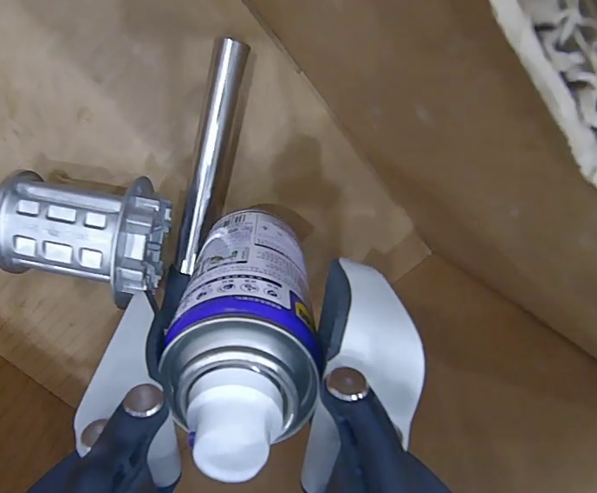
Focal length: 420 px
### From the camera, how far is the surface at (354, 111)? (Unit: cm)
17.1 cm

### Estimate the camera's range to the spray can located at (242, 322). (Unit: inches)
3.7 in

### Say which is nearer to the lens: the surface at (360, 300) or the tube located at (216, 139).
the surface at (360, 300)

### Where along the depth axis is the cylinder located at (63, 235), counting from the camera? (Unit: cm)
16.3 cm

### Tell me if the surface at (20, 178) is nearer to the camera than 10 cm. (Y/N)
N

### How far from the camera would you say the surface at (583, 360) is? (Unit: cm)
13.7 cm

